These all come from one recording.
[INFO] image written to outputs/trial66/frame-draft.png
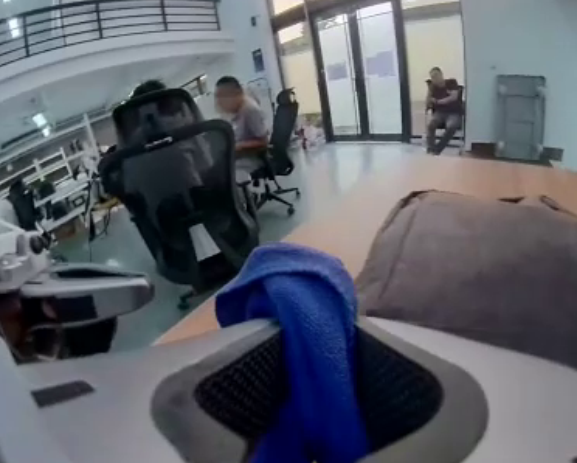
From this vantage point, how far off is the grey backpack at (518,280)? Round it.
0.1 meters
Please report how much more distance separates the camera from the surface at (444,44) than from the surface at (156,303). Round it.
0.8 meters
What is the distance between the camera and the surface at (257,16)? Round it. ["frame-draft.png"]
3.6 meters
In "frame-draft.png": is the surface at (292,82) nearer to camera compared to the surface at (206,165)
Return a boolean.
false
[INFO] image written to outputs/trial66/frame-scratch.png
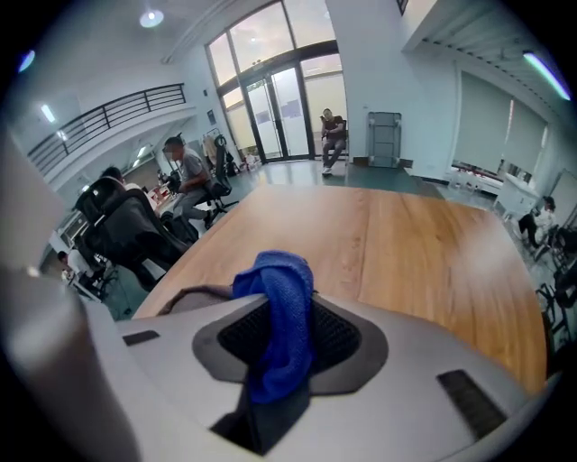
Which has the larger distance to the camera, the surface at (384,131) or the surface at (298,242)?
the surface at (384,131)
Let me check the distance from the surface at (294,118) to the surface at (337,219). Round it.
3.7 meters
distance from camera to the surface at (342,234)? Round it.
0.3 meters
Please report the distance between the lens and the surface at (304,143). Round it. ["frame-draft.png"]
4.3 meters
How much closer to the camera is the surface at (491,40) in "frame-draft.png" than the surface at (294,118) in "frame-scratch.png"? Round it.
1.2 meters
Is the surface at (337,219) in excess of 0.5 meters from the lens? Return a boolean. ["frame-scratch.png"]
false
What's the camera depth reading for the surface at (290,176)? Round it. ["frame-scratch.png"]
2.7 meters
